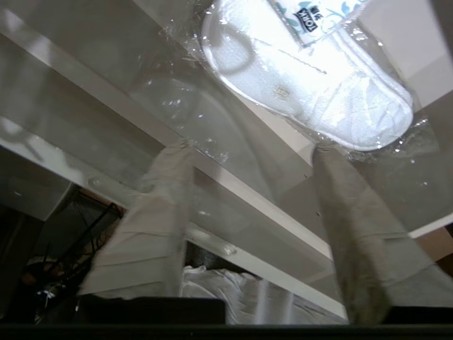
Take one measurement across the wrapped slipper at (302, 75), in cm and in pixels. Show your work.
Physical span ≈ 18.2 cm
Edge pixels: (215, 75), (390, 75)
Apparent span = 390 − 215 = 175 px
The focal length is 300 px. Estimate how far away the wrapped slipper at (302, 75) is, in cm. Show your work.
Depth = focal length × physical span ÷ apparent span = 300 × 18.2 ÷ 175 = 31.2 cm
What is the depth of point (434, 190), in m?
0.333
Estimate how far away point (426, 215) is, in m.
0.325
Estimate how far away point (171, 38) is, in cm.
31.0
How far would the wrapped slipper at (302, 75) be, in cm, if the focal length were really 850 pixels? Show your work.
Depth = focal length × physical span ÷ apparent span = 850 × 18.2 ÷ 175 = 88.4 cm
